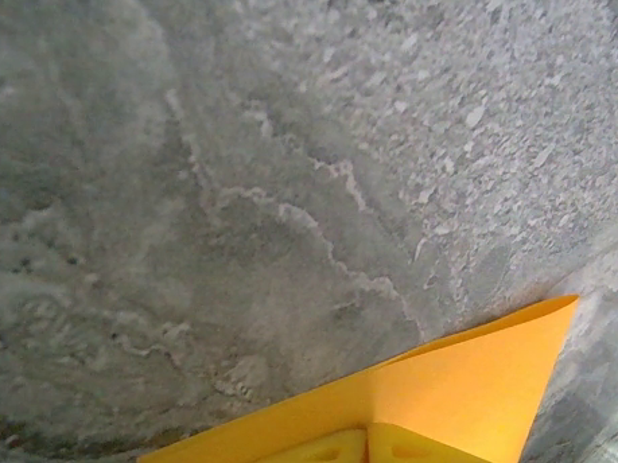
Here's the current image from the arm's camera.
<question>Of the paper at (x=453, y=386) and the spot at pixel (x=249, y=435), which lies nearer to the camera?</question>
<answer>the spot at pixel (x=249, y=435)</answer>
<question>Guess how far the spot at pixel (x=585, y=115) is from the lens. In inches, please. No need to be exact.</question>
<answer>about 4 inches</answer>
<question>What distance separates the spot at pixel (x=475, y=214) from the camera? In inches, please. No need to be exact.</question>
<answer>about 3 inches</answer>
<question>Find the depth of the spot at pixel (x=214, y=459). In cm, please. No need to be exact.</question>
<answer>about 7 centimetres</answer>
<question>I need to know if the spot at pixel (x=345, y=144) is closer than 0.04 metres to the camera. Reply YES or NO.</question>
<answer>NO</answer>
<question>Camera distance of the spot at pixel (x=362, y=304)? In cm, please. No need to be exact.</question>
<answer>about 8 centimetres</answer>
